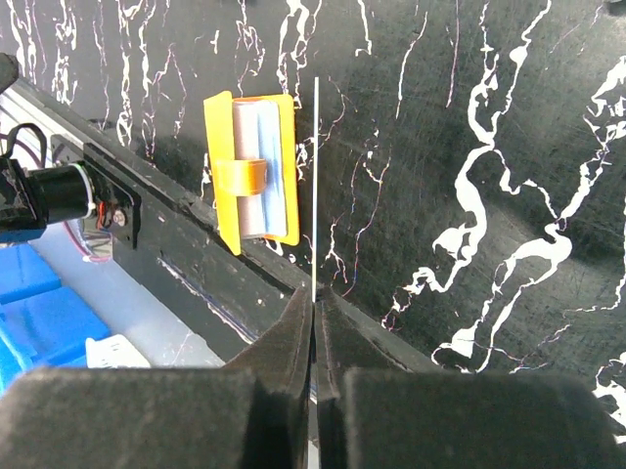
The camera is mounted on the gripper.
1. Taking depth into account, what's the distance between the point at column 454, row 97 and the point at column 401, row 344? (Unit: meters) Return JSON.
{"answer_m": 0.156}
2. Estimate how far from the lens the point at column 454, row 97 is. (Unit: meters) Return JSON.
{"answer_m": 0.214}
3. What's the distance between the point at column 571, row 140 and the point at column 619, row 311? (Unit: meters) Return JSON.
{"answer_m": 0.082}
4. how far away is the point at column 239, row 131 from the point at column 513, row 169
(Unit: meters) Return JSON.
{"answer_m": 0.162}
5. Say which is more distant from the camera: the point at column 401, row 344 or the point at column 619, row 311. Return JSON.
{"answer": "point at column 401, row 344"}
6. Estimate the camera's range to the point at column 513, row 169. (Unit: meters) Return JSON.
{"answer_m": 0.205}
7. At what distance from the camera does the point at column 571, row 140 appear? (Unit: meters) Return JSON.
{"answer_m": 0.186}
